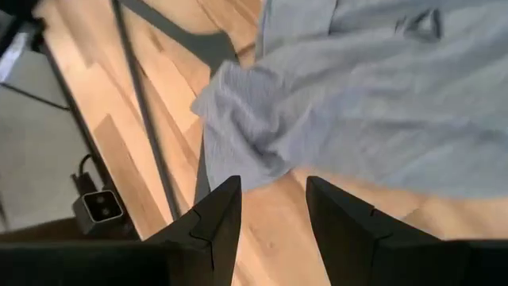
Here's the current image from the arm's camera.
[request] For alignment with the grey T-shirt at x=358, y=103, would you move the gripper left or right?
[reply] right
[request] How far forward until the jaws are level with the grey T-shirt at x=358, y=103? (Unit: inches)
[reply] approximately 6.1 inches
